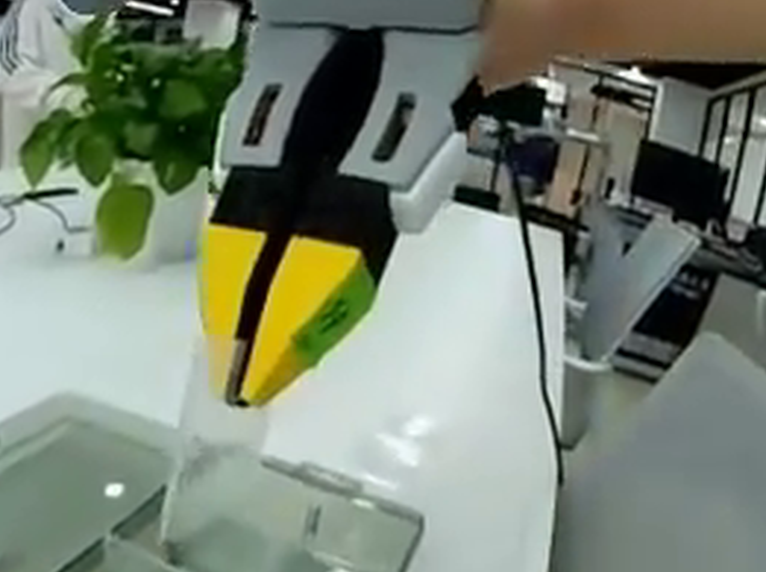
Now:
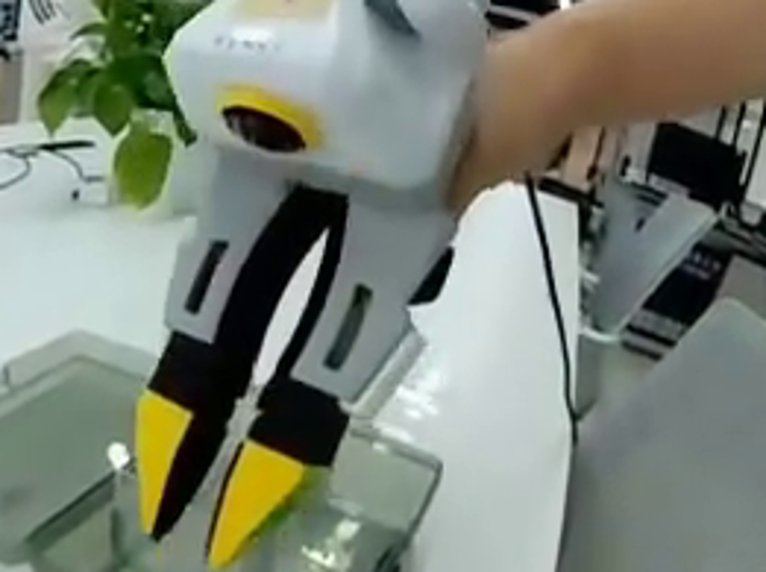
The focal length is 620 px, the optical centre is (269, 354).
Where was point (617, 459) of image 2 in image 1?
[602, 499]
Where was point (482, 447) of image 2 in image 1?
[466, 492]
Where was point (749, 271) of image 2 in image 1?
[737, 288]
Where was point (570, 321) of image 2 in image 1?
[554, 355]
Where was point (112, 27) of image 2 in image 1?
[92, 77]
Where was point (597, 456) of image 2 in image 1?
[582, 496]
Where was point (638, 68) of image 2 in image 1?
moved
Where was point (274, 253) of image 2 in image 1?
moved
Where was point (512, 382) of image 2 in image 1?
[497, 424]
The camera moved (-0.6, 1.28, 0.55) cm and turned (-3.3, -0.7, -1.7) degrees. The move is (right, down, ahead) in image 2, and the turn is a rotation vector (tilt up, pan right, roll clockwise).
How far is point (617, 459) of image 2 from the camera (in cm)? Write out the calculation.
Same point in image 1: (602, 499)
Lens distortion: too large to triangulate
Estimated depth ~ 34.4 cm
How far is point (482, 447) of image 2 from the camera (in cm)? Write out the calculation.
Same point in image 1: (466, 492)
Lens distortion: too large to triangulate
Estimated depth ~ 38.8 cm
